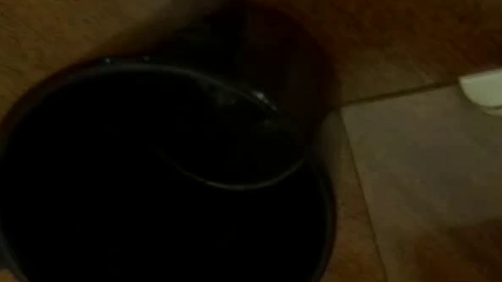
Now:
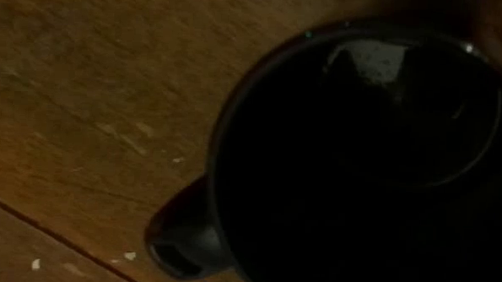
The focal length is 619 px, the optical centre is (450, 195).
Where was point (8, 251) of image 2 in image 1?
out of view
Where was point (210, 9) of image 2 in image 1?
out of view
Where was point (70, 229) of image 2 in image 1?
out of view
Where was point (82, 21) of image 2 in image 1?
out of view
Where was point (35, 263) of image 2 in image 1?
out of view
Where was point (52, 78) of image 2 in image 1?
out of view
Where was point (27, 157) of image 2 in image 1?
out of view
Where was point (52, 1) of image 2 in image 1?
out of view
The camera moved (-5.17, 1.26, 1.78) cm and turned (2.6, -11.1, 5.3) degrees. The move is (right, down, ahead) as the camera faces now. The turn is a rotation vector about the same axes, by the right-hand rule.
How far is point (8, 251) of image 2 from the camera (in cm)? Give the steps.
In image 1: out of view, so can't triangulate
Depth by eye ≈ 25.6 cm
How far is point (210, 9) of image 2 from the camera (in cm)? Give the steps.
In image 1: out of view, so can't triangulate
Depth by eye ≈ 21.9 cm
